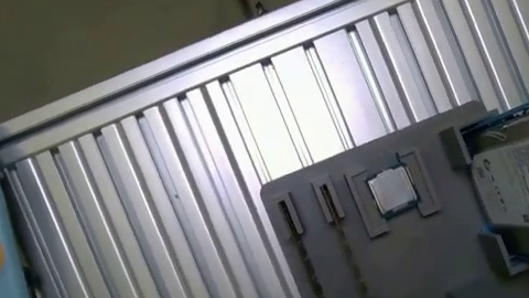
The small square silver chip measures 1.3 inches across.
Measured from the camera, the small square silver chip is 14.1 inches away.
